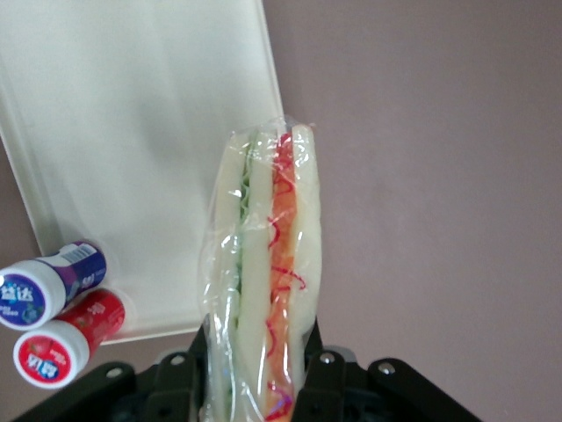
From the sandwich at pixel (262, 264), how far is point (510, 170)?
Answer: ~28.1 centimeters
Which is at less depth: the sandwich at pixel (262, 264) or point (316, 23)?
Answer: the sandwich at pixel (262, 264)
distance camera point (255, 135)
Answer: ~16.0 centimeters
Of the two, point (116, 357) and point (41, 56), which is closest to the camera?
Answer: point (41, 56)
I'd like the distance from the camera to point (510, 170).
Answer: ~30.8 centimeters
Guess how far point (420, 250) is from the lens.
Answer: ~32.7 centimeters
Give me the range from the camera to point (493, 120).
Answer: ~30.0 centimeters
